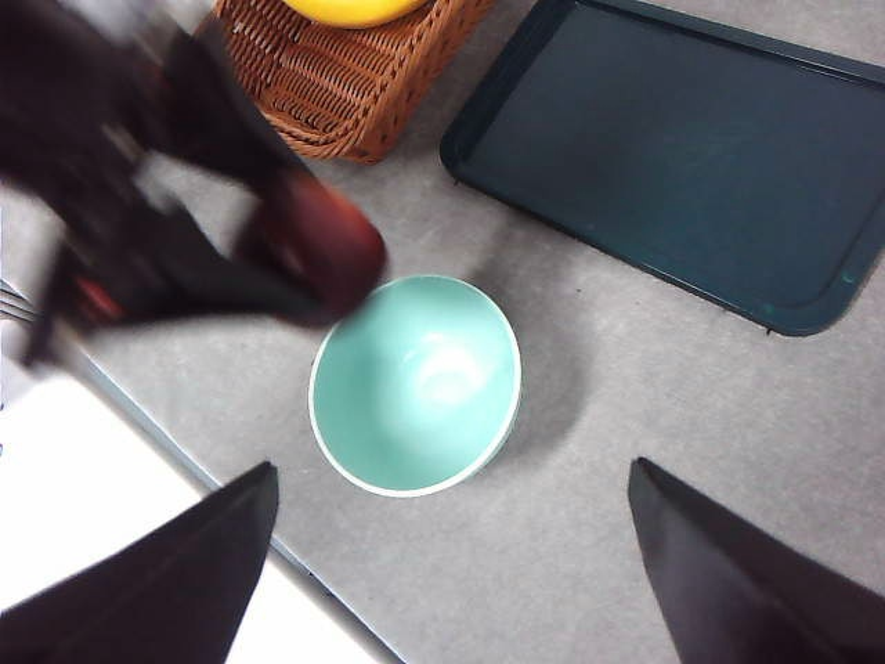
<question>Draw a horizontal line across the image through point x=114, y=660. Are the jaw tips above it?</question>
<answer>yep</answer>
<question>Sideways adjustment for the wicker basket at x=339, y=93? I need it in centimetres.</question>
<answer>8.6 cm to the left</answer>
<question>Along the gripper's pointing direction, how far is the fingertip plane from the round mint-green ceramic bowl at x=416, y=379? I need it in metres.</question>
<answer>approximately 0.246 m</answer>
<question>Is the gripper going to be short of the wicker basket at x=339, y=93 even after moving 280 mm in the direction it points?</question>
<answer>yep</answer>
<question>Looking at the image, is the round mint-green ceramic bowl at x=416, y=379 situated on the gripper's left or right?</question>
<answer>left</answer>
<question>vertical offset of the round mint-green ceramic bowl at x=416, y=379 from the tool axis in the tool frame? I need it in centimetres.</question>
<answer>9.7 cm down</answer>
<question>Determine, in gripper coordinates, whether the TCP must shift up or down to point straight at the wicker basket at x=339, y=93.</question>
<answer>up</answer>
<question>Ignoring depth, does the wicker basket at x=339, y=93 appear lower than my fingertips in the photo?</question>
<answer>nope</answer>
